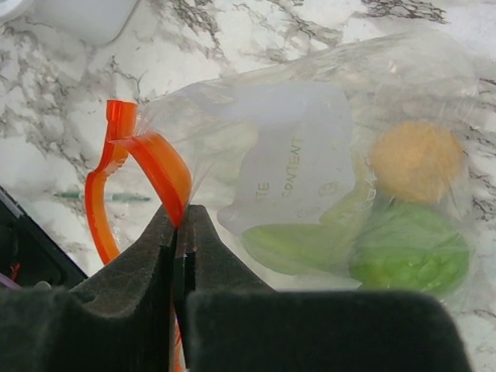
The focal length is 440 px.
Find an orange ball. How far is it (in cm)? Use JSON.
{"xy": [414, 160], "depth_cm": 29.5}
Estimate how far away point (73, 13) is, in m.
0.43
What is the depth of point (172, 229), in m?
0.12
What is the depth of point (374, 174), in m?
0.30
